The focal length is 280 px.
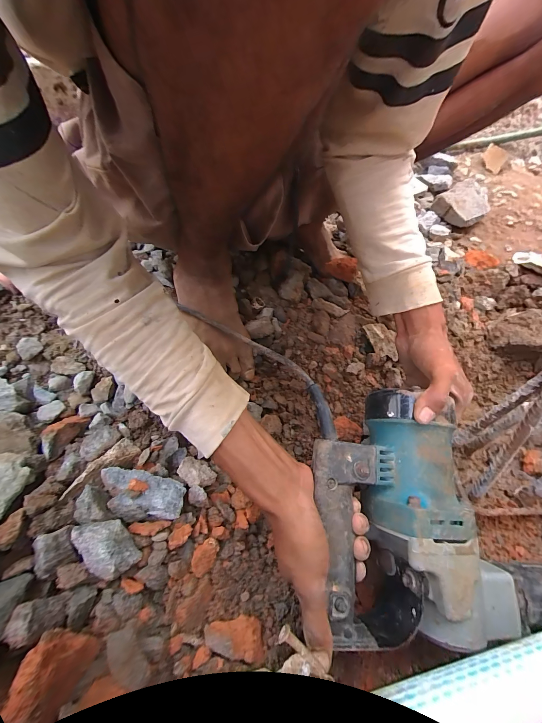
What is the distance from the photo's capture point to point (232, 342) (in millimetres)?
408

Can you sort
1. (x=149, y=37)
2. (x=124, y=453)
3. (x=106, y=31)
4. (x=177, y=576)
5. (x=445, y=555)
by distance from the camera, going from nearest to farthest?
(x=149, y=37) → (x=106, y=31) → (x=445, y=555) → (x=177, y=576) → (x=124, y=453)

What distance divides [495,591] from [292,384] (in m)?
0.325

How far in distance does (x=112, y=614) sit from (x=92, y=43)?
44.0cm

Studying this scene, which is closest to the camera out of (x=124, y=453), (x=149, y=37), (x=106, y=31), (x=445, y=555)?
(x=149, y=37)

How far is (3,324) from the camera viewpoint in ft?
1.137

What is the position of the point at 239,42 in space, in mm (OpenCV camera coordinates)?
(-13, -135, 118)

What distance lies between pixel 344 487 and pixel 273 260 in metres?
0.419

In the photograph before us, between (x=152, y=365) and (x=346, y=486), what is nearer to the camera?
(x=152, y=365)

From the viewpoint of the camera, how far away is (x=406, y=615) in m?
0.260

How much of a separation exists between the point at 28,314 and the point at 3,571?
0.283 m

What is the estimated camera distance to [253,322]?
45.7 cm

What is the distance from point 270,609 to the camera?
0.309 meters

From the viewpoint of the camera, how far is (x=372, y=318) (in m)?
0.517

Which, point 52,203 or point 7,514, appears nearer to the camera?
point 52,203

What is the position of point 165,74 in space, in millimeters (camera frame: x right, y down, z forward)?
(-56, -154, 149)

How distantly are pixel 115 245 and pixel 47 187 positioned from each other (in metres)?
0.057

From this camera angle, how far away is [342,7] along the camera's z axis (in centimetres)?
10.4

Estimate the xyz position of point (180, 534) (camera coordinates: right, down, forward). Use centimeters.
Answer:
(-9.3, 17.9, 28.8)

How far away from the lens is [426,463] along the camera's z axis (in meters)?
0.270

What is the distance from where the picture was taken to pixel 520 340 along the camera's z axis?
471 millimetres

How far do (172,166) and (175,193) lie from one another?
0.037m
